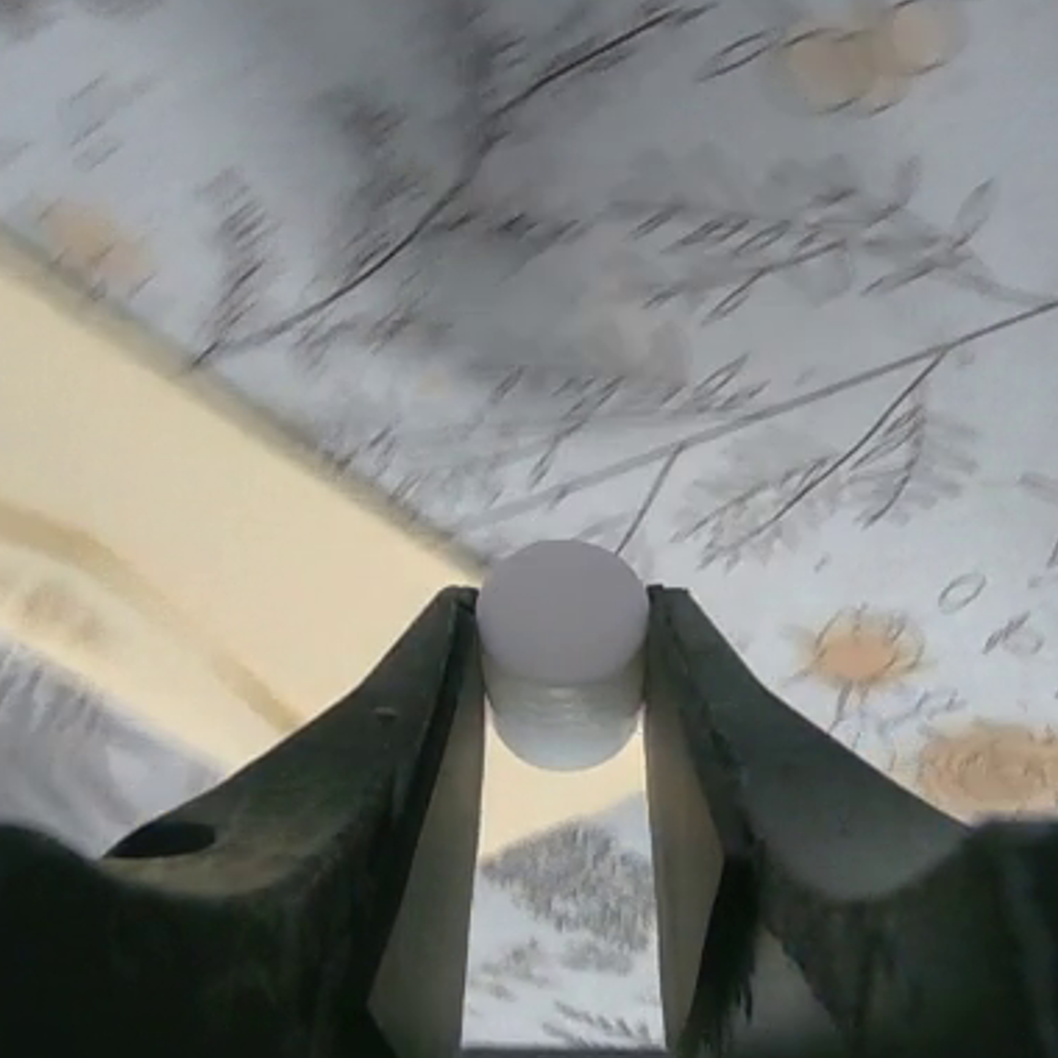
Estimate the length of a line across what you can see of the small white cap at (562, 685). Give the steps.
Real size ≈ 2.7 cm
Endpoints: (562, 541), (562, 769)
Apparent size = 769 - 541 = 228 px
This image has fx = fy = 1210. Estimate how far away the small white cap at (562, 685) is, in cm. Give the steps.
Depth = focal length · real size / apparent size = 1210 · 2.7 / 228 = 14.3 cm
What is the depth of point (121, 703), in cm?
26.6
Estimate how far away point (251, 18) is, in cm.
13.9
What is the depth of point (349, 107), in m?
0.144
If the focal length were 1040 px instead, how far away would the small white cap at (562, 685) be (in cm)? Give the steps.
Depth = focal length · real size / apparent size = 1040 · 2.7 / 228 = 12.3 cm
